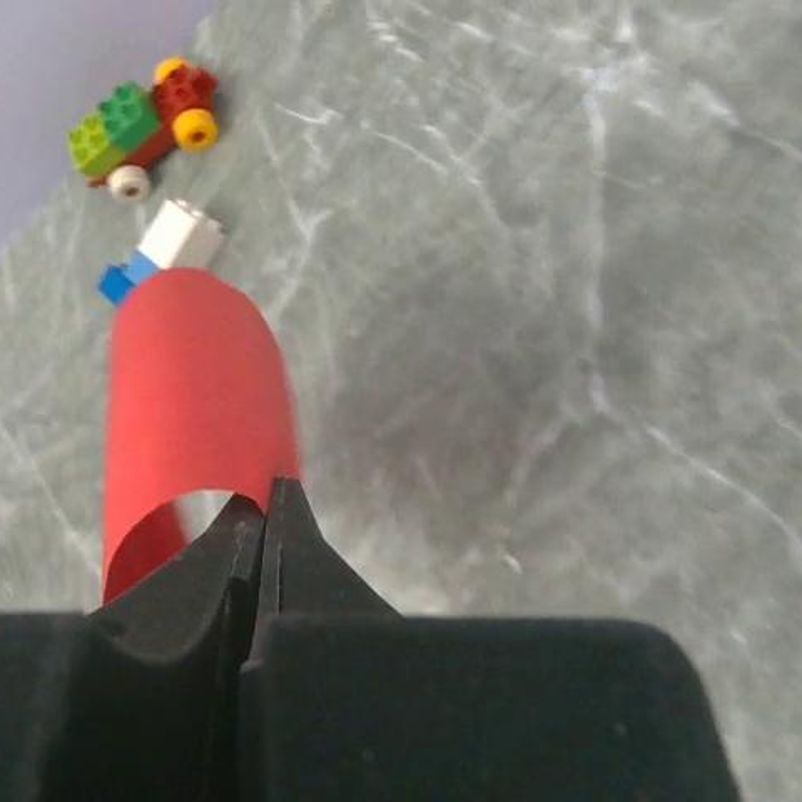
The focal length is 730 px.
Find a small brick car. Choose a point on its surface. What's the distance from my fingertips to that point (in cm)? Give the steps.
Where the fingertips would meet: at (270, 489), depth ≈ 14.9 cm
Small brick car: at (146, 121), depth ≈ 47.9 cm
Ahead = object depth - fingertip depth = 47.9 - 14.9 = 33.0 cm
Right of the fingertips ≈ -9.5 cm
Down from the fingertips ≈ -20.2 cm
Distance = √(ahead² + right² + down²) = √(33.0² + (-9.5)² + (-20.2)²) = 39.8 cm
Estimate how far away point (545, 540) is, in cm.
34.9
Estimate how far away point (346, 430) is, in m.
0.413
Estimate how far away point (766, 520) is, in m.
0.304
